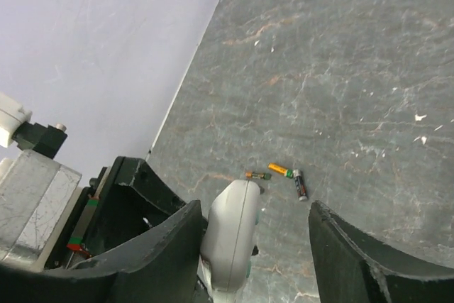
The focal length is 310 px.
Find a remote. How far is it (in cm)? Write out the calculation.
Location: (233, 238)
Endpoints: (202, 241), (252, 251)
Size in pixels = √((252 - 202)² + (251 - 241)²) = 51 px
Actual size ≈ 2.2 cm
Depth = focal length · actual size / size in pixels = 310 · 2.2 / 51 = 13.4 cm
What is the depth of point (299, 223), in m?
0.389
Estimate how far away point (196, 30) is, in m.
0.709
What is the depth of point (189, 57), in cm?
68.8
